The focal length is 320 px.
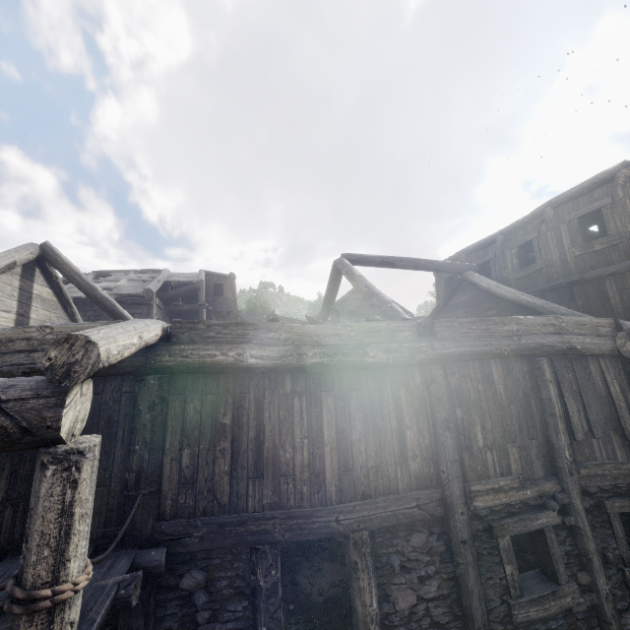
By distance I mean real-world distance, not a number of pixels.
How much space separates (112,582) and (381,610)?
3745mm

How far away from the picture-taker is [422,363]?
5.79 metres

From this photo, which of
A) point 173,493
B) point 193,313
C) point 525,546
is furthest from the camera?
point 193,313

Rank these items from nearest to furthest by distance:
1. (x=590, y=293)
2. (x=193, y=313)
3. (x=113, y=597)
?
1. (x=113, y=597)
2. (x=590, y=293)
3. (x=193, y=313)

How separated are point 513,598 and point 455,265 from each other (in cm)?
931

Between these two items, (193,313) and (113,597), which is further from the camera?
(193,313)

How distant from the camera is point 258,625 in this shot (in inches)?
170

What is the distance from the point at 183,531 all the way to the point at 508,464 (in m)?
5.50

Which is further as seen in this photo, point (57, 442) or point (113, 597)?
point (113, 597)

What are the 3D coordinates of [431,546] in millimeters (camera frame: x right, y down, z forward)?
(1872, 3720, 5055)

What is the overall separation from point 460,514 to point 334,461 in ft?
7.36

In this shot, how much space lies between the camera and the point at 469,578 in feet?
16.2

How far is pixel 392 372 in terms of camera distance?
18.6 ft

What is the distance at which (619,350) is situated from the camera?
660 centimetres

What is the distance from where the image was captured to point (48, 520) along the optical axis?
2365 millimetres

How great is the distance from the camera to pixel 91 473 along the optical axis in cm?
261

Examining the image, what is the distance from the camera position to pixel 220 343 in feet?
16.7

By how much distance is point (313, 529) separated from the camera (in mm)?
4746

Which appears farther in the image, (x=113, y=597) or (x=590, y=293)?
(x=590, y=293)

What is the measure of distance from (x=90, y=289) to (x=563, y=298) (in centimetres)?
1543

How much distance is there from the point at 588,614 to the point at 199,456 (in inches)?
277

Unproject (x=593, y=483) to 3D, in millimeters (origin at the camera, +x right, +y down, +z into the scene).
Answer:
(5231, 3176, 5926)

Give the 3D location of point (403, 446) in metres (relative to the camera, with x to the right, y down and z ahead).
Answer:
(1.50, 2.23, 5.36)
